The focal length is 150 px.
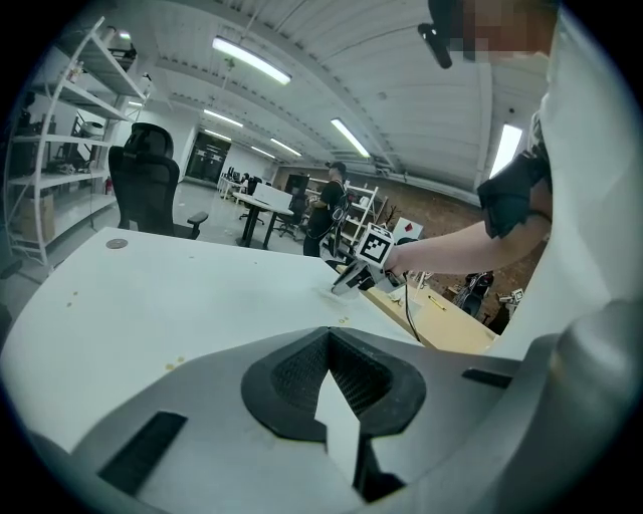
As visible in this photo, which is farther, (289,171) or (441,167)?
(289,171)

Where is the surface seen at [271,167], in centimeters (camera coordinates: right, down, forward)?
(-195.9, -322.2, 495.5)

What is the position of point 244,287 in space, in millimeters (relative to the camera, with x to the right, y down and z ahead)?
(-179, 73, 310)

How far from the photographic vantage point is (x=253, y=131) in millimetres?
3758

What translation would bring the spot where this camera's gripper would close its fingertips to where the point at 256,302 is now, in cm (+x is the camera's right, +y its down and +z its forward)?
(-14.8, 4.5, 17.8)

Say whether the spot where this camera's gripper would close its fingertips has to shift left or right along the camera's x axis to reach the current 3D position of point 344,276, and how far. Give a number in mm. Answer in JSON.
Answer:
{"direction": "right", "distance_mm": 41}

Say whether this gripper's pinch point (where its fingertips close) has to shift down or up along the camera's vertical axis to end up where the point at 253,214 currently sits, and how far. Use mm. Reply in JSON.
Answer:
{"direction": "up", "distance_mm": 649}

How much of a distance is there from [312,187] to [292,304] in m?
5.142

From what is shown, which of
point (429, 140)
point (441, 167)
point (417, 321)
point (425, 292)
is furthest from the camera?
point (441, 167)

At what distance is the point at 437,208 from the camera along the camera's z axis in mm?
2974

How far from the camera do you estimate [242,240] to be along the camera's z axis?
239.5cm

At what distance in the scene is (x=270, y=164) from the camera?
4929 millimetres

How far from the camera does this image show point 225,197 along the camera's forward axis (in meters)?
4.612

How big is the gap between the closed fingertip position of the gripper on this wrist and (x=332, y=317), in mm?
256

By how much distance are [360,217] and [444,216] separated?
203.1 cm

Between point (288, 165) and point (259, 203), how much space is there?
13.566ft

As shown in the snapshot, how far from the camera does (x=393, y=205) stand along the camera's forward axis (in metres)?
3.600

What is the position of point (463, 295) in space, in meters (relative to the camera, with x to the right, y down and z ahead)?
(2.028, 0.600, 1.738)

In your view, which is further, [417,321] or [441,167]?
[441,167]

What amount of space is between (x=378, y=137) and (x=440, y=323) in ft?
11.086

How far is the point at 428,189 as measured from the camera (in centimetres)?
304.0

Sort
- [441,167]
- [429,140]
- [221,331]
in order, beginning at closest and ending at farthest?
[221,331] → [429,140] → [441,167]

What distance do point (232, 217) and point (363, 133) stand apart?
3.531 metres

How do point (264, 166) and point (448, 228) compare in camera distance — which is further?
point (264, 166)

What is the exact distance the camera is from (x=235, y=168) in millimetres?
4704

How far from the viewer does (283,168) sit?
16.885 ft

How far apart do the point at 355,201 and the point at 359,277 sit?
3.921m
